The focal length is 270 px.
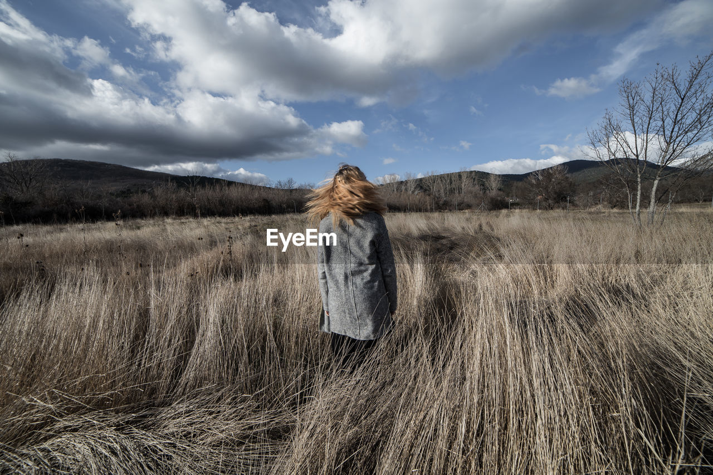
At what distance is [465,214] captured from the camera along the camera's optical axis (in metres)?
17.5

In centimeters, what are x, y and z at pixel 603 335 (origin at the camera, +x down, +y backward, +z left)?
(71, -197, -180)

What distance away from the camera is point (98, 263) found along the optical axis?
5438 mm

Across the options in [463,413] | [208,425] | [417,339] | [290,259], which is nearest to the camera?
[463,413]

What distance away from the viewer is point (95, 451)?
1526 millimetres

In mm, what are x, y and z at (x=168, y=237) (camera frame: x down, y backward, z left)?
(0, -8828, 6127)

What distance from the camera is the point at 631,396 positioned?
51.3 inches

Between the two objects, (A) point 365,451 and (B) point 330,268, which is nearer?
(A) point 365,451

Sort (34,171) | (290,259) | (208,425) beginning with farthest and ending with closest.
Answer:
(34,171)
(290,259)
(208,425)

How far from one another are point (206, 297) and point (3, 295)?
3438 mm

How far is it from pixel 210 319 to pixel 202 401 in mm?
758

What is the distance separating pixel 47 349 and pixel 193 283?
7.64ft

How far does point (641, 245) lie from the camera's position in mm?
5461

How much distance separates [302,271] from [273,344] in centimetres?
184

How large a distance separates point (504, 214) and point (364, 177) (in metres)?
17.7

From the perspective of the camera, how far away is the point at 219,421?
176 cm

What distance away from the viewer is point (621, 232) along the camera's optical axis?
266 inches

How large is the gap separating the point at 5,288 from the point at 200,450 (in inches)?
204

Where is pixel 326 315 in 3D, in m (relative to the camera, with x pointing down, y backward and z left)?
(0.65, -2.24, 0.25)

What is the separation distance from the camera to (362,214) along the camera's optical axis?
6.44 ft

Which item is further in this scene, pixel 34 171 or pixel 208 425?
pixel 34 171

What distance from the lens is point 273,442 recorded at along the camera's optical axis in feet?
5.58
